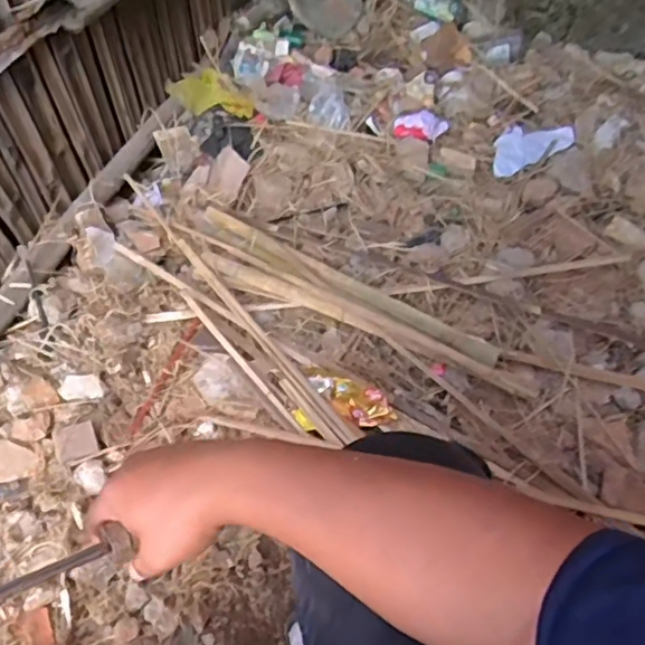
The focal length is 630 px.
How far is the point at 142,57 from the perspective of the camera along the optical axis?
1225 millimetres

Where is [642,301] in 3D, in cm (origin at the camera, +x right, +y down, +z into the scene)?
(52.2, -3.4, 105.0)

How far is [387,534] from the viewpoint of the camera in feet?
1.211

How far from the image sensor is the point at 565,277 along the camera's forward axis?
1060mm

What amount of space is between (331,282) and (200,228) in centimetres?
26.8

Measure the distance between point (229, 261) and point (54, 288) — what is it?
28.8 centimetres

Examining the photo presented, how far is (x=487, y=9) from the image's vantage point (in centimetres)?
146.0

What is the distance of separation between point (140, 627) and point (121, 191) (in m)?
0.749

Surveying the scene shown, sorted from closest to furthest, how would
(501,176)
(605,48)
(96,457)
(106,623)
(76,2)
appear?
1. (106,623)
2. (96,457)
3. (76,2)
4. (501,176)
5. (605,48)

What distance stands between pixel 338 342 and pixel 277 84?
64.0cm

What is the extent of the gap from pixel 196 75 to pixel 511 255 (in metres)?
0.799

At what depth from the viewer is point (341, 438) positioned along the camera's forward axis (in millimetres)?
887

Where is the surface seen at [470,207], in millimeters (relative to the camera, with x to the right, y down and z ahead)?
(264, -206, 1147)

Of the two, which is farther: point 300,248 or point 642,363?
point 300,248

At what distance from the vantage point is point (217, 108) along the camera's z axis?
1330mm

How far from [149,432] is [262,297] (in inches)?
11.43

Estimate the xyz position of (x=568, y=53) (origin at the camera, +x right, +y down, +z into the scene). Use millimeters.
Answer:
(565, -620, 1498)

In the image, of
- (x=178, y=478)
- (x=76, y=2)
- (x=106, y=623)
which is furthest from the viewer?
(x=76, y=2)

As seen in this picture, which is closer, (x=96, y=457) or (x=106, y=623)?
(x=106, y=623)

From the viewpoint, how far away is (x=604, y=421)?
3.028 ft

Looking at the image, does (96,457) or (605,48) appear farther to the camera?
(605,48)

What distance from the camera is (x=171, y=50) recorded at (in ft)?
4.355

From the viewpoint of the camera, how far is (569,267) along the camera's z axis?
1.064m
